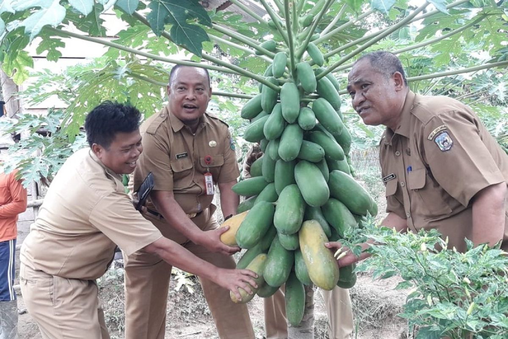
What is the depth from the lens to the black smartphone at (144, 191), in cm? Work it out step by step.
Edge pixels: (152, 174), (135, 208)
Actual size parallel to the image plane ≈ 22.6 cm
Size in the image = √((152 - 135)² + (208 - 174)²) = 38 px
Focal length ≈ 450 px
Distance from the camera = focal length · actual size / size in the image = 450 · 22.6 / 38 = 267.6 cm
